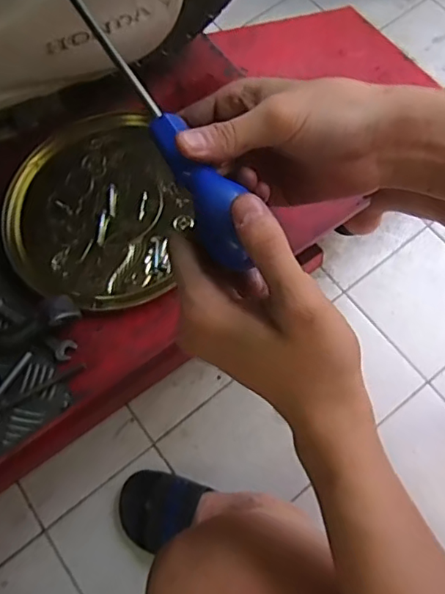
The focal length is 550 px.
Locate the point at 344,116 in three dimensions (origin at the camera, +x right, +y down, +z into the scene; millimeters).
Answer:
(63, -93, 277)

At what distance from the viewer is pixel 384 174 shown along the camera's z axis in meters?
0.302

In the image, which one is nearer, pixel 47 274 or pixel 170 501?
pixel 47 274

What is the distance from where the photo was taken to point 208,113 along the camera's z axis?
0.319 m

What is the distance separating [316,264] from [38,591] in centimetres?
65.0

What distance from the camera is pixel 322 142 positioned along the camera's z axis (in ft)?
0.930

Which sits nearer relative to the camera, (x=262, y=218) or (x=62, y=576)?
(x=262, y=218)

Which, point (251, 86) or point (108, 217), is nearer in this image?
point (251, 86)

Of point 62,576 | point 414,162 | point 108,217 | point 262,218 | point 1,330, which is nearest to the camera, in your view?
point 262,218

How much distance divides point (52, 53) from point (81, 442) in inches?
24.69

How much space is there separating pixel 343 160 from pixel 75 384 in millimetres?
408

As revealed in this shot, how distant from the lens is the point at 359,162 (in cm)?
29.8

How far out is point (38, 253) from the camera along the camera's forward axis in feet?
2.146

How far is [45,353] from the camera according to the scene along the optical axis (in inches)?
24.00

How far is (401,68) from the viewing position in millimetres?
1053

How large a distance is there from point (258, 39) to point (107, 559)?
2.984ft

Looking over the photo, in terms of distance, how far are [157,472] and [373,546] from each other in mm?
642

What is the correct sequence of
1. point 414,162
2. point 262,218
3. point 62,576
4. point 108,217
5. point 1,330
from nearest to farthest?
point 262,218
point 414,162
point 1,330
point 108,217
point 62,576

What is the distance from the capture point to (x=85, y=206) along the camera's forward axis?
26.53 inches

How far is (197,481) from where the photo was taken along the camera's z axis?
2.823ft

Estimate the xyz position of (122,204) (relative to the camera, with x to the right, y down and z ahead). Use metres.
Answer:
(-0.119, -0.112, 0.671)

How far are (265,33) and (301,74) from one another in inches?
4.30

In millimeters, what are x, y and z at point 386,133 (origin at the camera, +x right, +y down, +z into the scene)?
(87, -87, 284)
